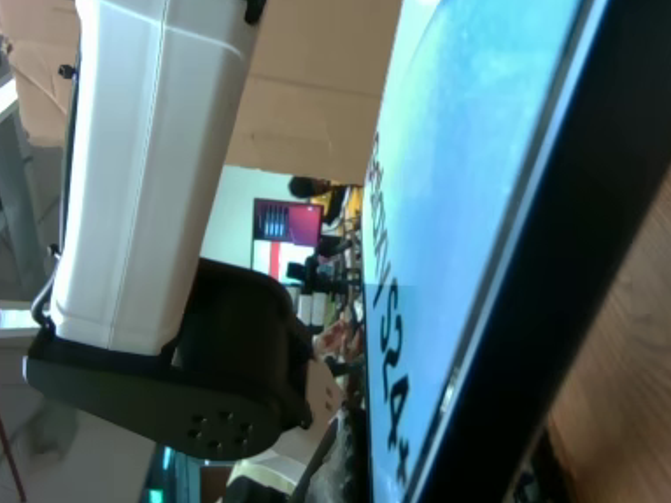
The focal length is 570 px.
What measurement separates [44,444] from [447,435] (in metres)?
5.302

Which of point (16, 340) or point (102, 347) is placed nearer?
point (102, 347)

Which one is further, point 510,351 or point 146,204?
point 146,204

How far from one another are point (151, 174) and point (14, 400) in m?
4.917

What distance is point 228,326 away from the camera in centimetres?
38.5

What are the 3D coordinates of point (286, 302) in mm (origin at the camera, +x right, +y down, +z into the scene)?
(-35, 37, 428)

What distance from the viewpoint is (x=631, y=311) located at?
423 millimetres

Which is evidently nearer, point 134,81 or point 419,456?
point 419,456

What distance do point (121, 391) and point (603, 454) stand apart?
361 mm

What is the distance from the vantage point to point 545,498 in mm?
527

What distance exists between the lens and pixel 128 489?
460.1 centimetres

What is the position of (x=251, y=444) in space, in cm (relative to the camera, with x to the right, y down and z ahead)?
(-5.4, 12.7, 38.8)

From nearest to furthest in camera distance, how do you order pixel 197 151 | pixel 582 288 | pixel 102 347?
pixel 582 288, pixel 197 151, pixel 102 347

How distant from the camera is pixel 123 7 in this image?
0.755ft

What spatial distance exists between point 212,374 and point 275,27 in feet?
1.873

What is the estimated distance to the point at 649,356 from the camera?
395 millimetres

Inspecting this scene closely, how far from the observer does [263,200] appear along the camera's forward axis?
359.1cm

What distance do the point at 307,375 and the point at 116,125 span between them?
23.9 centimetres

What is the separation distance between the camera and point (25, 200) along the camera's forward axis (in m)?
4.244

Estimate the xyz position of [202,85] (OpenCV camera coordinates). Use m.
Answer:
(-0.057, -0.072, 0.251)

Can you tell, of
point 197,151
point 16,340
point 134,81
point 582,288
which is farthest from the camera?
point 16,340

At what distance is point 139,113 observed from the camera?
259 mm

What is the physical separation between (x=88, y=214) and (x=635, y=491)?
0.403m
